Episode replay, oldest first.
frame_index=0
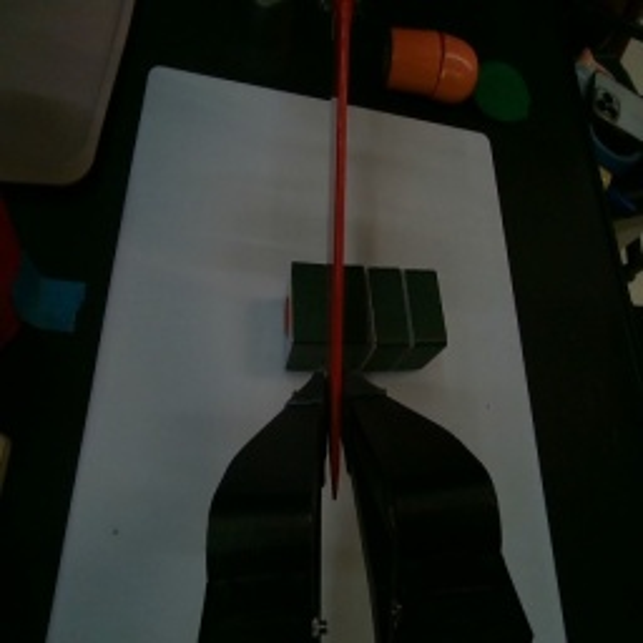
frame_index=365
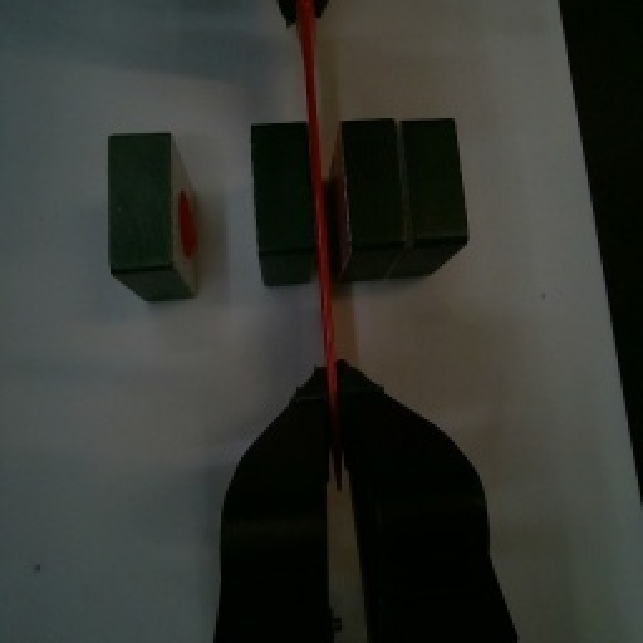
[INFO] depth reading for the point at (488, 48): 17 cm.
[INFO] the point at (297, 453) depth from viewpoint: 9 cm.
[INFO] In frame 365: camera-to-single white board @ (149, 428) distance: 14 cm.
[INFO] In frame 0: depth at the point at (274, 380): 21 cm.
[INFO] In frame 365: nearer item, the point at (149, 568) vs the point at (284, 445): The point at (284, 445).
